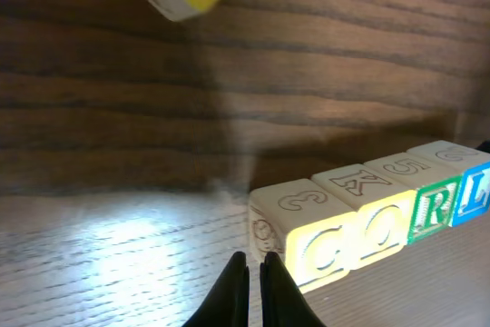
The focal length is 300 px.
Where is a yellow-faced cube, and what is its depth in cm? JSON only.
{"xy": [377, 196], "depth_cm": 11.0}
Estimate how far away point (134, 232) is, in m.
0.104
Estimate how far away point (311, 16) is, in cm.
10.5
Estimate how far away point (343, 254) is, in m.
0.108
